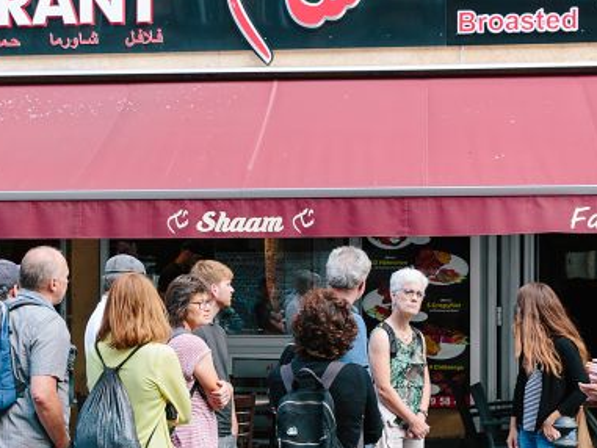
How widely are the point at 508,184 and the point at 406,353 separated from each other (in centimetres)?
214

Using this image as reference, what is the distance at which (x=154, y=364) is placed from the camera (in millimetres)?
5203

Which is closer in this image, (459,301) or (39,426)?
(39,426)

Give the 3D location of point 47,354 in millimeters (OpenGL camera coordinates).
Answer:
(-1080, -564, -5463)

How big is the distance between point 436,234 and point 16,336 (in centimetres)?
355

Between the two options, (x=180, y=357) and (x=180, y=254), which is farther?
(x=180, y=254)

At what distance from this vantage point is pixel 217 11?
34.3 feet

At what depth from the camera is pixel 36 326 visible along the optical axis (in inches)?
215

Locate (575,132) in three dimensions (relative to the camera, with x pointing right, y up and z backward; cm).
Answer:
(203, 67, -933)

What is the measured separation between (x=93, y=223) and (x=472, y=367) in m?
3.68

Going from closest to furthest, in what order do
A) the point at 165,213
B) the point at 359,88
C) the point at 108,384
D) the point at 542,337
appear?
the point at 108,384
the point at 542,337
the point at 165,213
the point at 359,88

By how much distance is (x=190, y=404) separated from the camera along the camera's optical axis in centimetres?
550

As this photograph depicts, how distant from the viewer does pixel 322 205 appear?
8446 millimetres

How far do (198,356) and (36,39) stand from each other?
546 cm

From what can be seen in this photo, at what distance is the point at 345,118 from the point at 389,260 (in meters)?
1.57

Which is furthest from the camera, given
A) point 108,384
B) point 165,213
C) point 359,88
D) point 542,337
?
point 359,88

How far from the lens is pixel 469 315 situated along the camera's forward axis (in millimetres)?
10665

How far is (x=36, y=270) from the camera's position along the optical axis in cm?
559

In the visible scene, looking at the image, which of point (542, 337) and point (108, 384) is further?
point (542, 337)

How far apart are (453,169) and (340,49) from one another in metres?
2.01

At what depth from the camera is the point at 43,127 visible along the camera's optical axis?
989 centimetres

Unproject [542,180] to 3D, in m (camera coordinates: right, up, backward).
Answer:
(1.64, 0.29, -8.53)

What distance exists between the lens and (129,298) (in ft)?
17.0
